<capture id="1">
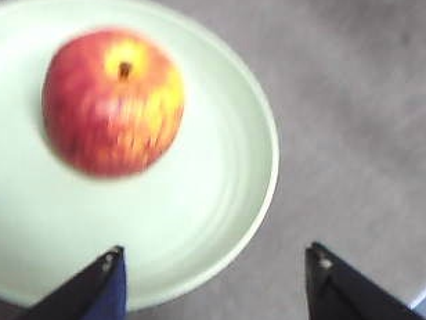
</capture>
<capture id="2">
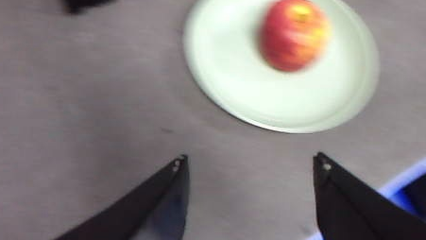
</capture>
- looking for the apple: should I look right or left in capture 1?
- Left
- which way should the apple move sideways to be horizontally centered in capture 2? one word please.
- Left
